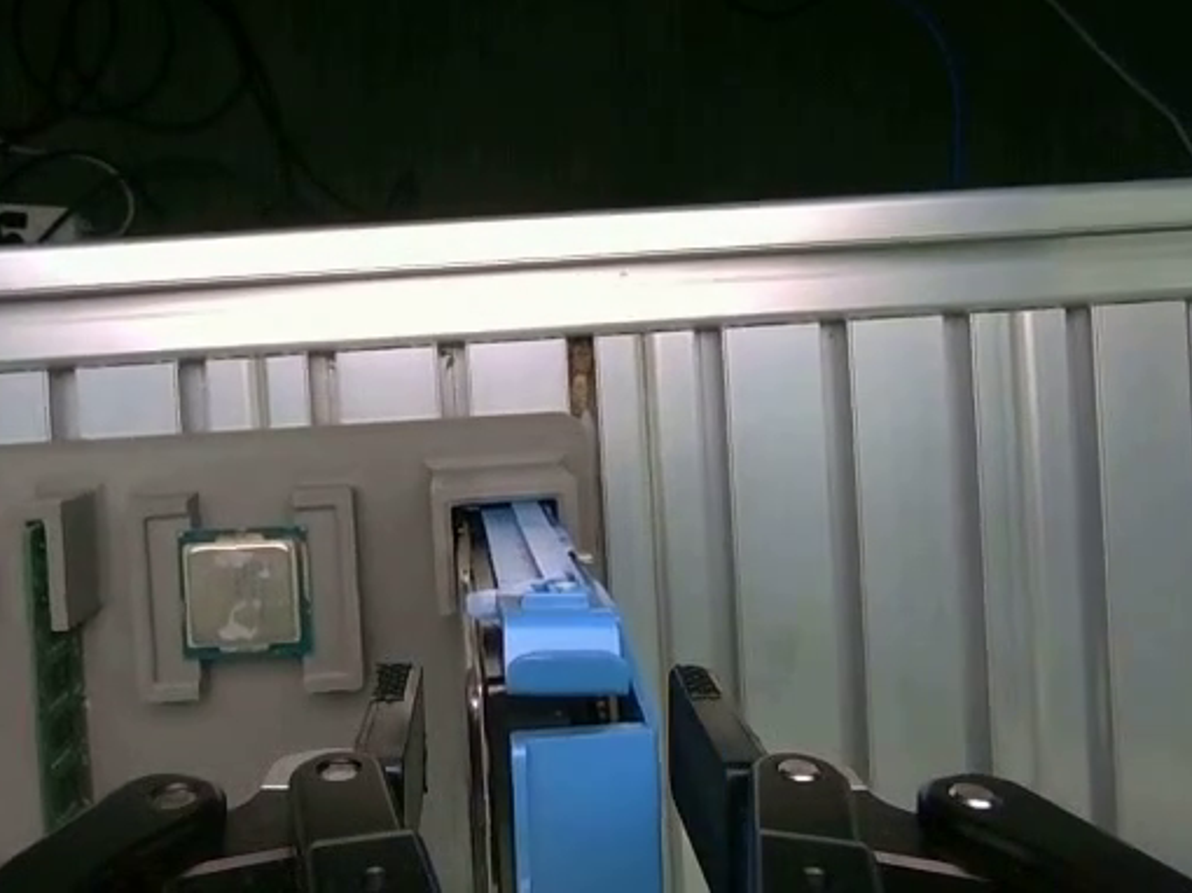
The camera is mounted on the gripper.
<question>In image pixels, stepping by dx = x of the disk minus x of the CPU moves you which way, left or right?</question>
<answer>right</answer>
<question>If the CPU were in the middle of the frame, which direction, left or right, would the camera turn to put the disk there instead?</question>
<answer>right</answer>
